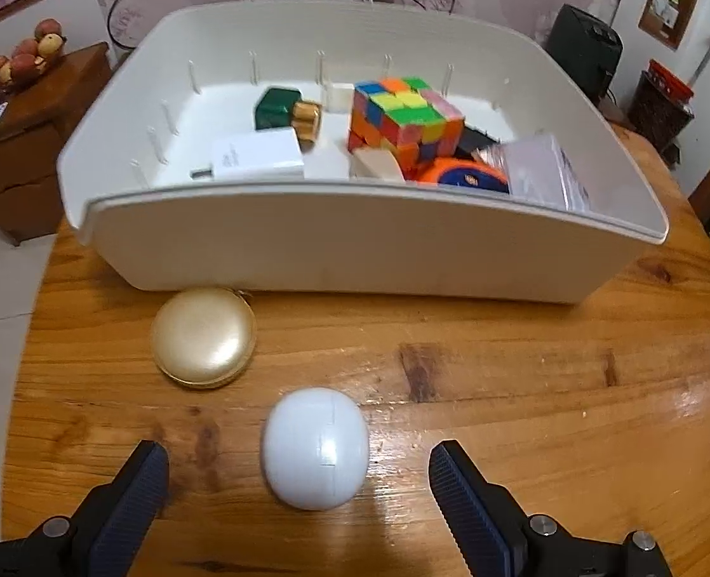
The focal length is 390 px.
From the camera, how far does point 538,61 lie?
26.6cm

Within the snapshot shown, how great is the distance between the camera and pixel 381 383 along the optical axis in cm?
18.8

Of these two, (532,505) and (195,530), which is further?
(532,505)

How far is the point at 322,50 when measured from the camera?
0.29m

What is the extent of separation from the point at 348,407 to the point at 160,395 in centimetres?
9.3

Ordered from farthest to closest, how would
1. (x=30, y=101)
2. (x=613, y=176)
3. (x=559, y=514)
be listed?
(x=30, y=101) > (x=613, y=176) > (x=559, y=514)

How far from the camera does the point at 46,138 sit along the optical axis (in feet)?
2.24

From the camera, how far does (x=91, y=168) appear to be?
0.16 metres

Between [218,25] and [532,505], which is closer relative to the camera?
[532,505]

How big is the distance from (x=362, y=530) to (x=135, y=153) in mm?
247

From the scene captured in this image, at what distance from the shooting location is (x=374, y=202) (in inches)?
5.54

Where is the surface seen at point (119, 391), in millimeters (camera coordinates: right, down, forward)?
(-119, 50, 167)

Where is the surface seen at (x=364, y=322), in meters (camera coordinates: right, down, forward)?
(0.005, 0.018, 0.203)

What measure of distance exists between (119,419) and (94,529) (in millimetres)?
122

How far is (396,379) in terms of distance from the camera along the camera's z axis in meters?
0.19

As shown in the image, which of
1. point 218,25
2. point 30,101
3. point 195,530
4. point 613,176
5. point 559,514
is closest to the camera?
point 195,530

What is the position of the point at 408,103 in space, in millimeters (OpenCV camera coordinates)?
(37, -117, 226)

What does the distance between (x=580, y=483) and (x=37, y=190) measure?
1.26 metres

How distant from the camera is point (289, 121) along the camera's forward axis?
0.24 meters

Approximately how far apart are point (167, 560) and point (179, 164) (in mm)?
250

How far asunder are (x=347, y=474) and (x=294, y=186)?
0.11 meters

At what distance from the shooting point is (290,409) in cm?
15.6

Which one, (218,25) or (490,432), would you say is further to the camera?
(218,25)
